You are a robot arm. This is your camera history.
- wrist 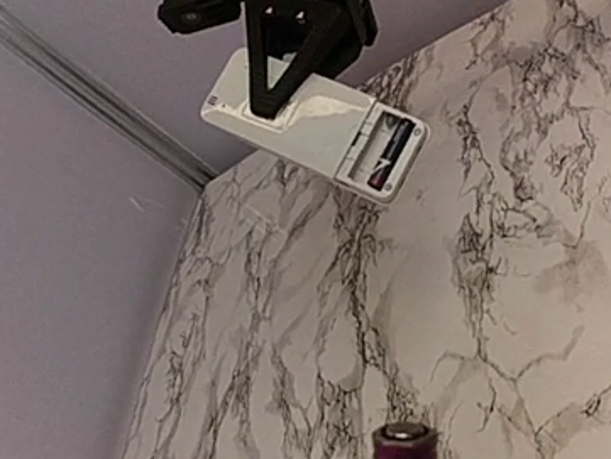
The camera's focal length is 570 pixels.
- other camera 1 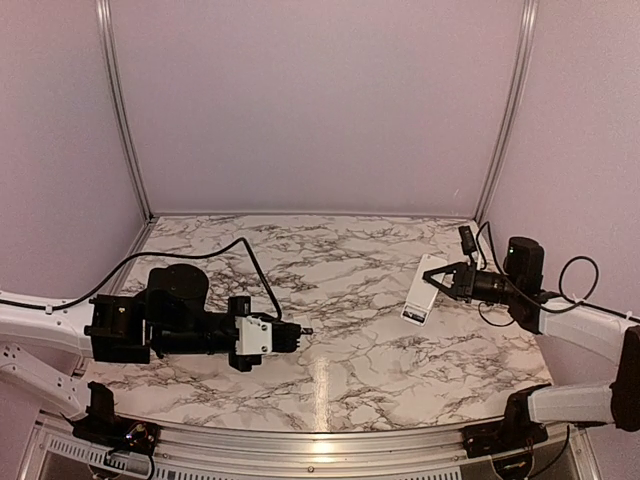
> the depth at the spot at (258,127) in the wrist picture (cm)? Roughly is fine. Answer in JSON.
{"result_cm": 34}
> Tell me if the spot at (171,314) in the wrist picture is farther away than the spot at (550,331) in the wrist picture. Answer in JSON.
{"result": true}
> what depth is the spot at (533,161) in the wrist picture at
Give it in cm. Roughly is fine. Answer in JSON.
{"result_cm": 43}
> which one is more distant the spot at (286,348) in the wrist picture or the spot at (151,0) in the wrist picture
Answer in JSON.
{"result": "spot at (151,0) in the wrist picture"}
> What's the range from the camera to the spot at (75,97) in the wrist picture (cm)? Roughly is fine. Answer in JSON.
{"result_cm": 85}
